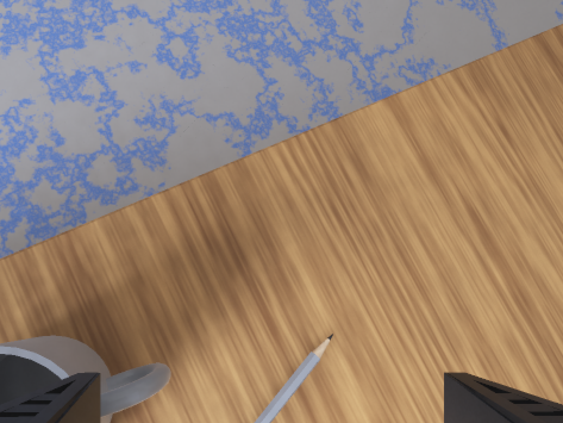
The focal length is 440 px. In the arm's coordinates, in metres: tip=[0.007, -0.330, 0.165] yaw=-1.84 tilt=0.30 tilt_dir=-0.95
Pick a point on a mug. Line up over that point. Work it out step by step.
Mug: pixel (10, 379)
Going straight down, the gripper lands at: (193, 348)
Error right in the image ≈ -0.115 m
Error up in the image ≈ -0.017 m
Image right, in the arm's axes = (cos(yaw), sin(yaw)) = (cos(-1.84), sin(-1.84)) = (-0.266, -0.964)
Image up, in the arm's axes = (-sin(yaw), cos(yaw)) = (0.964, -0.266)
Move = error right * image right + error up * image up = -0.115 * (-0.266, -0.964) + (-0.017) * (0.964, -0.266) = (0.014, 0.115) m
Target = tip + move = (0.007, -0.330) + (0.014, 0.115) = (0.021, -0.215) m
Length of the move = sqrt(0.014^2 + 0.115^2) = 0.116 m
Already lined up (within 0.02 m)? 0.116 >= 0.02, so no
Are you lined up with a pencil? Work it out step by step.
Pencil: pixel (291, 386)
Going straight down, the gripper lands at: (193, 348)
Error right in the image ≈ 0.068 m
Error up in the image ≈ -0.026 m
Image right, in the arm's axes = (cos(yaw), sin(yaw)) = (cos(-1.84), sin(-1.84)) = (-0.266, -0.964)
Image up, in the arm's axes = (-sin(yaw), cos(yaw)) = (0.964, -0.266)
Move = error right * image right + error up * image up = 0.068 * (-0.266, -0.964) + (-0.026) * (0.964, -0.266) = (-0.043, -0.059) m
Target = tip + move = (0.007, -0.330) + (-0.043, -0.059) = (-0.036, -0.389) m
Length of the move = sqrt((-0.043)^2 + (-0.059)^2) = 0.073 m
Lined up (within 0.02 m)? 0.073 >= 0.02, so no
